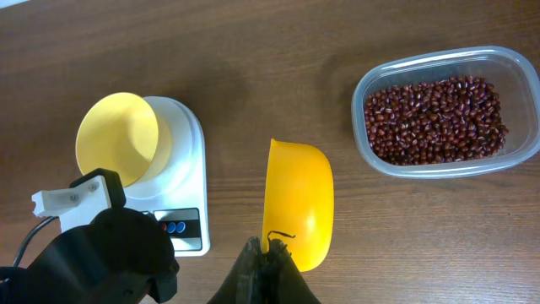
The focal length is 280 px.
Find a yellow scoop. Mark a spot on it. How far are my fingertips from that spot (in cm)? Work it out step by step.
Where the fingertips would meet: pixel (267, 252), depth ≈ 9.5 cm
Yellow scoop: pixel (299, 197), depth ≈ 11.1 cm
Forward = object depth - fingertip depth = 11.1 - 9.5 = 1.6 cm
Right of the fingertips ≈ 1.3 cm
Down from the fingertips ≈ -1.6 cm
Distance = √(forward² + right² + down²) = √(1.6² + 1.3² + (-1.6)²) = 2.6 cm
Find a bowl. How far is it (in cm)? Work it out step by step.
Location: (492, 62)
Opposite edges: (439, 52), (455, 177)
Size in pixels = √((455 - 439)² + (177 - 52)²) = 126 px
Real size ≈ 12.2 cm
Distance from the camera = focal length × real size / size in pixels = 280 × 12.2 / 126 = 27.1 cm
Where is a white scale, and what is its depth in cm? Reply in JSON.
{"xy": [170, 197], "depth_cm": 36.5}
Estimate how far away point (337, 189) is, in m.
0.34
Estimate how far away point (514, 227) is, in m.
0.29
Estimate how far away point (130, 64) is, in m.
0.45
